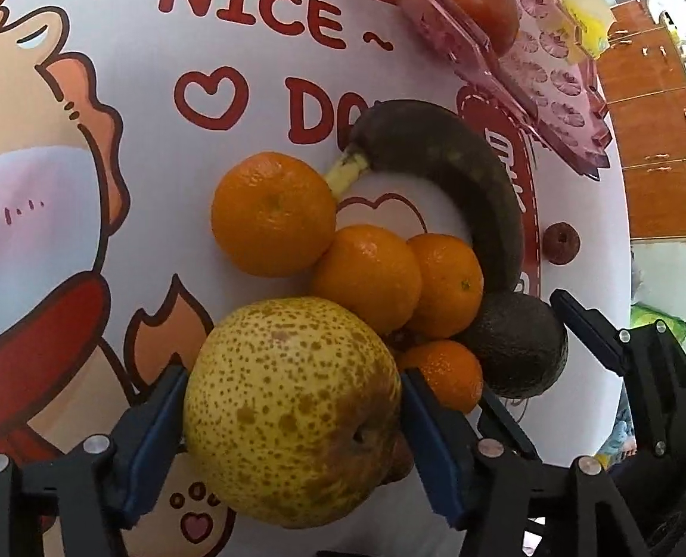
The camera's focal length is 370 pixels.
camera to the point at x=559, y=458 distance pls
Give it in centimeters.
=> About 32.5 centimeters.
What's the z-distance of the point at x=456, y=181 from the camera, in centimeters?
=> Maybe 17.3 centimeters.
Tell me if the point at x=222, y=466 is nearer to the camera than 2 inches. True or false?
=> false
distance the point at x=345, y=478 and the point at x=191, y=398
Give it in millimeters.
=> My estimate is 46 millimeters.
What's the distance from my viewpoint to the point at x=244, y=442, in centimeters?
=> Roughly 7.8 centimeters.
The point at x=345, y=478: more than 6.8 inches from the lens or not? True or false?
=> false
